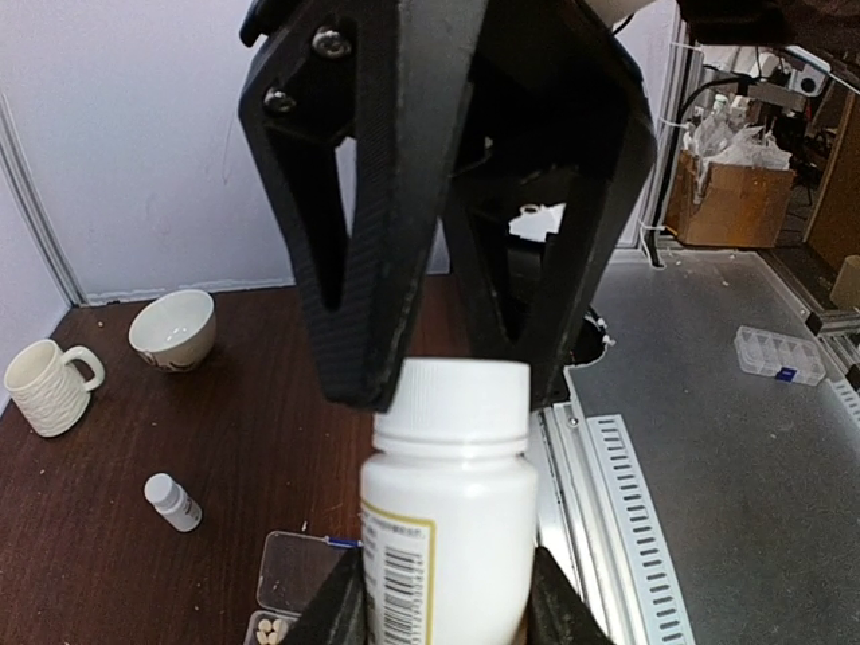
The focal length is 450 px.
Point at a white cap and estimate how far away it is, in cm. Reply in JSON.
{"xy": [458, 403], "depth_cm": 7.2}
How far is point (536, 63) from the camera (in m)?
0.087
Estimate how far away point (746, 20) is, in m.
0.064
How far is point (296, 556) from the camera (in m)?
0.338
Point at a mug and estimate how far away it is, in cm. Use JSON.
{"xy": [49, 390], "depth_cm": 39.4}
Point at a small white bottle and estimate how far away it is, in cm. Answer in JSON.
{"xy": [163, 491], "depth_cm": 31.9}
